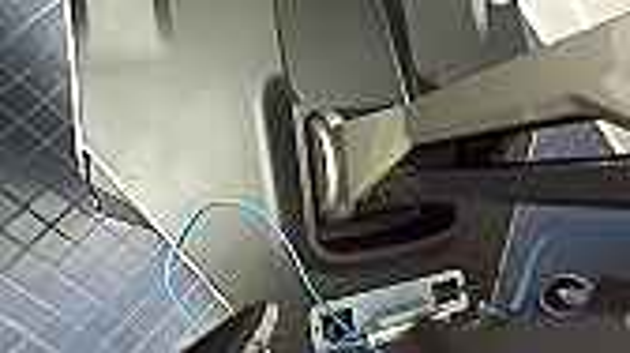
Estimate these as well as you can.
[request] So which is further, the point at [343, 103] or the point at [151, 332]?
[reply] the point at [151, 332]
[request] Tell me the distance from the viewpoint to the point at [65, 110]. Report lengths in cm.
[reply] 59.3 cm
[request] From the camera, how far is the point at [485, 242] in cm?
[reply] 46.7 cm
[request] Which is closer to the camera if you compare the point at [305, 31] and the point at [268, 88]?
[reply] the point at [268, 88]
